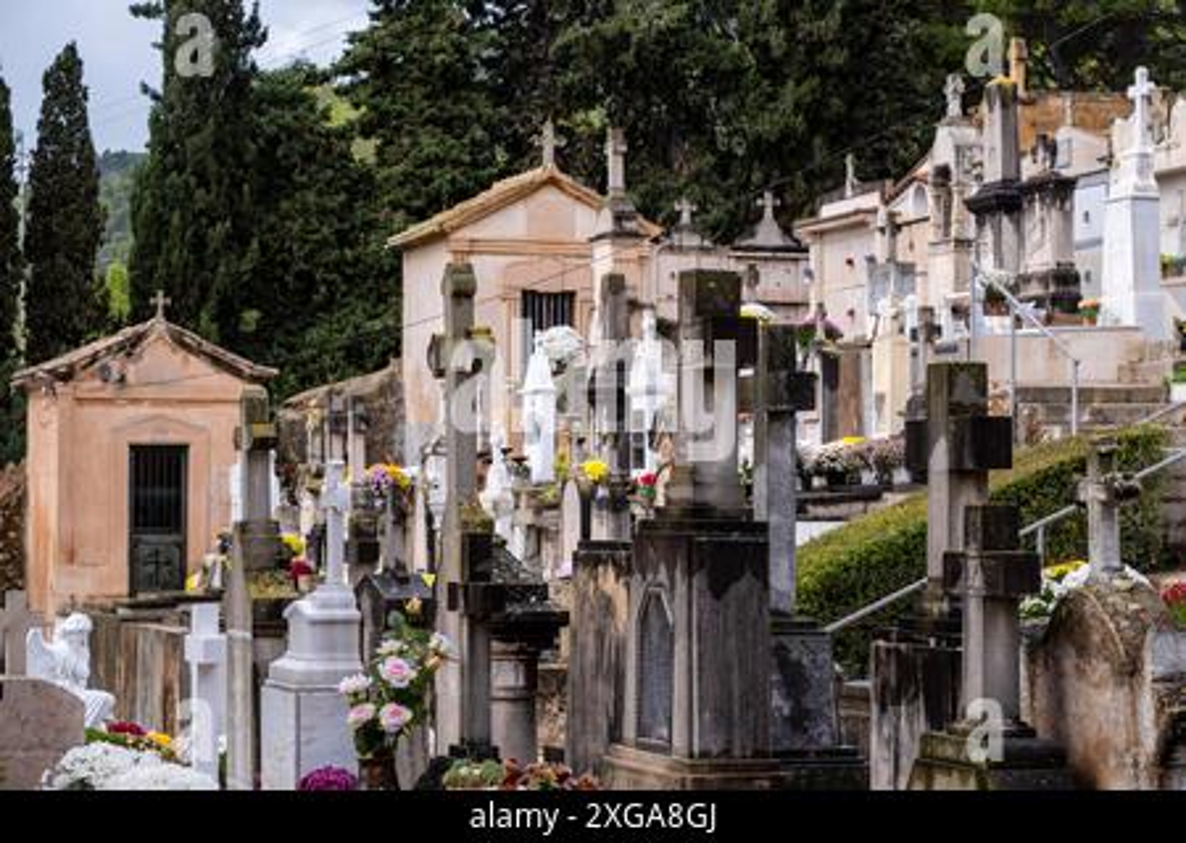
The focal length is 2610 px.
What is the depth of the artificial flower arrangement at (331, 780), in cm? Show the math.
Opposite edges: (298, 782), (357, 781)
Physical span ≈ 29.3 cm
Span in the image = √((357 − 298)² + (782 − 781)²) = 59 px
Distance from the camera = focal length × physical span / span in the image = 2610 × 29.3 / 59 = 1296.2 cm
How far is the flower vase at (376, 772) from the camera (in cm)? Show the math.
Opposite edges: (358, 770), (396, 770)
Physical span ≈ 19.0 cm
Span in the image = 396 − 358 = 38 px
Distance from the camera = focal length × physical span / span in the image = 2610 × 19.0 / 38 = 1305.0 cm
